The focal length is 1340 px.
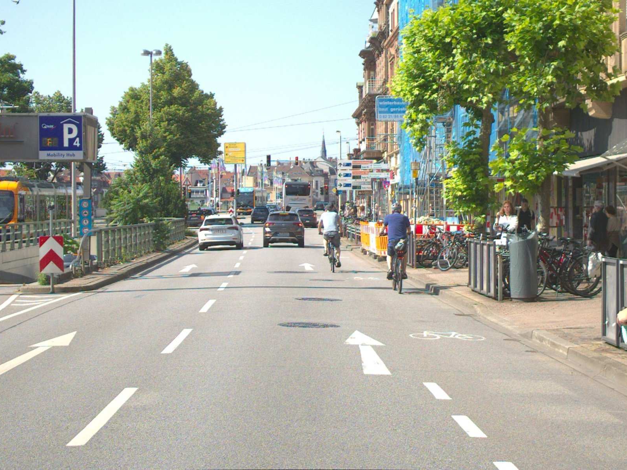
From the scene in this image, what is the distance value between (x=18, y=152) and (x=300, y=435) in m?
24.7

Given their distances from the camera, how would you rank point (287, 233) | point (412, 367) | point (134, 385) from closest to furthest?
point (134, 385), point (412, 367), point (287, 233)

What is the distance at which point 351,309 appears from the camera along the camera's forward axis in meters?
21.3

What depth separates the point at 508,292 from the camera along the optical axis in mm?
22484

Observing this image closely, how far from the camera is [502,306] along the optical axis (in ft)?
70.3

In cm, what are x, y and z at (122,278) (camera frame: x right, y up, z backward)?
(-448, -102, -3139)

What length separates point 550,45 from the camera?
24.5m

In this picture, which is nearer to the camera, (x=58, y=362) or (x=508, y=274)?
(x=58, y=362)

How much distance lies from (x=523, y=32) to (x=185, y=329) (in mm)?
10094

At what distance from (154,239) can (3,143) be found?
44.4ft

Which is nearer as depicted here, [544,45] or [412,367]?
[412,367]

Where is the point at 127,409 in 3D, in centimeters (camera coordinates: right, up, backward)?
(-148, -137, -1064)

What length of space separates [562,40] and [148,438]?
1686 centimetres

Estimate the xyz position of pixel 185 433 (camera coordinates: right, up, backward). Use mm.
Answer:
(-897, -1380, -9390)

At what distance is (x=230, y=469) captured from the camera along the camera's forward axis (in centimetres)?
814

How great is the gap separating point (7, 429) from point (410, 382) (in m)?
4.11

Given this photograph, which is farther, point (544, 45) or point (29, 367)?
point (544, 45)

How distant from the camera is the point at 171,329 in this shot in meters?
17.8

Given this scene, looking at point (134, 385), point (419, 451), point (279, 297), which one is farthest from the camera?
point (279, 297)

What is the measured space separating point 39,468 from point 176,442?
1110 mm

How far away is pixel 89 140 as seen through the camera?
3294 centimetres

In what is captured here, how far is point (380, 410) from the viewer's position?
10579 mm

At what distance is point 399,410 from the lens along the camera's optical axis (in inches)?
422
